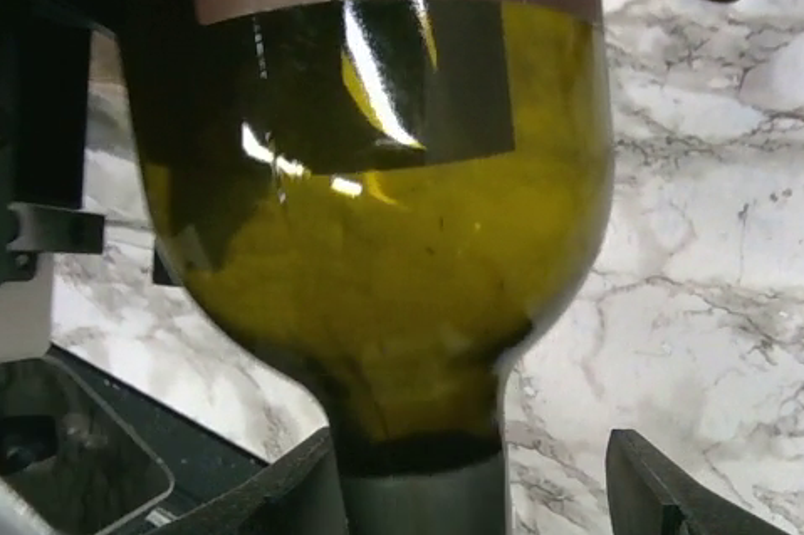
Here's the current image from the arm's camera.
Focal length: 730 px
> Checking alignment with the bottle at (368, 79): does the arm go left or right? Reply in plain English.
The answer is left.
